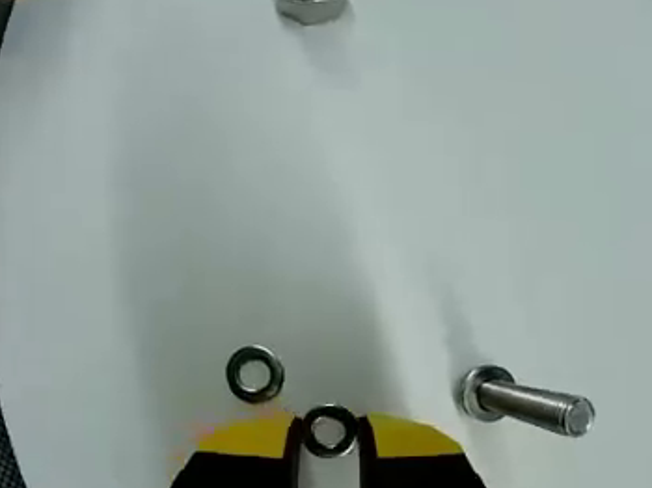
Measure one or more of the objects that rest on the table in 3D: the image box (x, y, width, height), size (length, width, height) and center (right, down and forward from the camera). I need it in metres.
1. silver metal bolt: [458, 367, 136, 71]; [0.017, 0.014, 0.061]; [0.053, 0.045, 0.097] m

